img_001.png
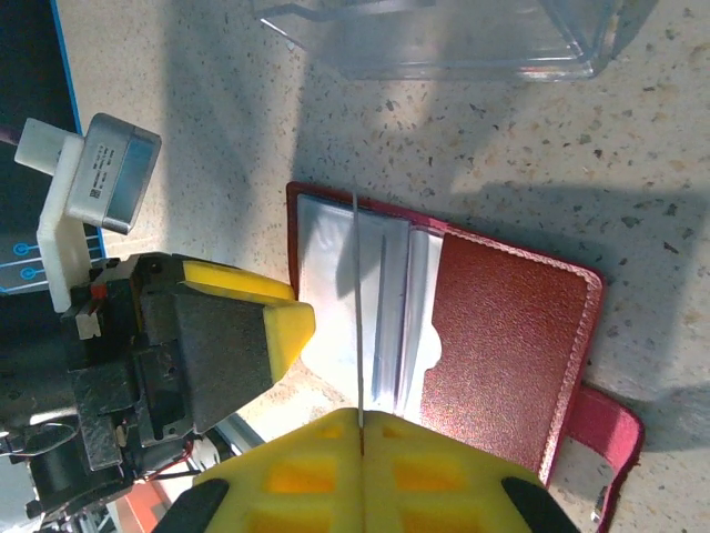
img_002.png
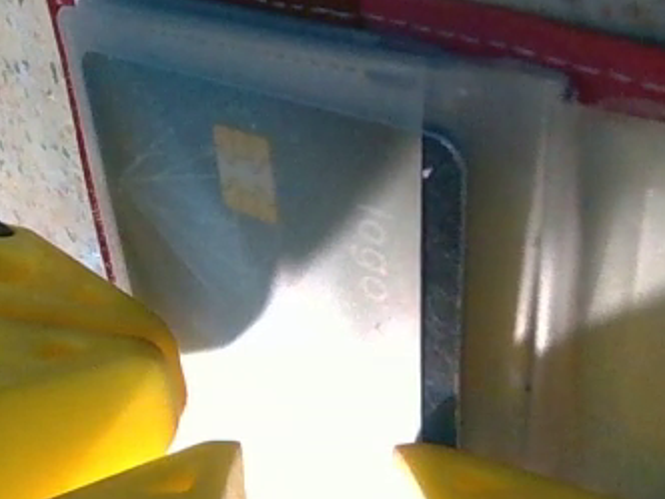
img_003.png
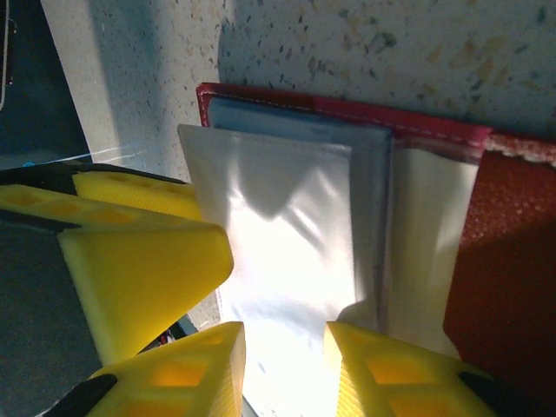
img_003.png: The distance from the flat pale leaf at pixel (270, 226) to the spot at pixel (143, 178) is sixty-two millimetres.
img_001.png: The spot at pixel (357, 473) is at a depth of sixty-four millimetres.
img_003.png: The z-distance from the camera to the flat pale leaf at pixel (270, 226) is ninety-five millimetres.
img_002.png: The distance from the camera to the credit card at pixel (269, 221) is ninety-five millimetres.
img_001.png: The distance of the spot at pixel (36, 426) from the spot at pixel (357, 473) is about one hundred seventy-five millimetres.
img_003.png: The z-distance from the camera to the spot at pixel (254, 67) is one hundred two millimetres.
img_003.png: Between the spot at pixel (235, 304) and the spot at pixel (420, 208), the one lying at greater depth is the spot at pixel (235, 304).
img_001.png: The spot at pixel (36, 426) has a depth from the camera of one hundred seventy-five millimetres.
